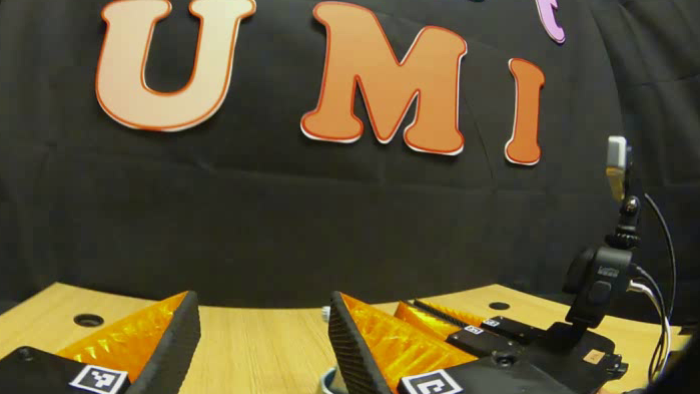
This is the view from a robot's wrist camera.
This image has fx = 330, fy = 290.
In camera coordinates, the point at <174, 29> has a depth of 477 mm.
Measured point to point, the point at <481, 71> and the point at <174, 29> are 755 mm apart.
As for the point at <520, 79> and the point at <39, 46>, the farther away is the point at <520, 79>.
Of the two, the point at <372, 296> and the point at <98, 82>, the farther is the point at <372, 296>.
The distance from the camera to the point at <480, 180> is 787 mm.
The image puts the point at <481, 71> at a depth of 754 mm.
